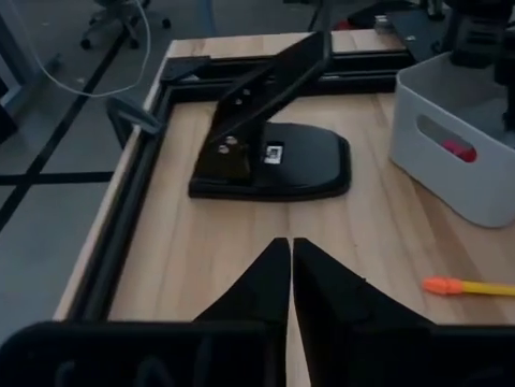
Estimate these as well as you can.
If we cropped this photo down to only its right half, would the yellow pencil @ (x=442, y=285) still be in it? yes
After the wrist spins the camera 180 degrees about its viewing axis, where does the yellow pencil @ (x=442, y=285) appear, right or left? left
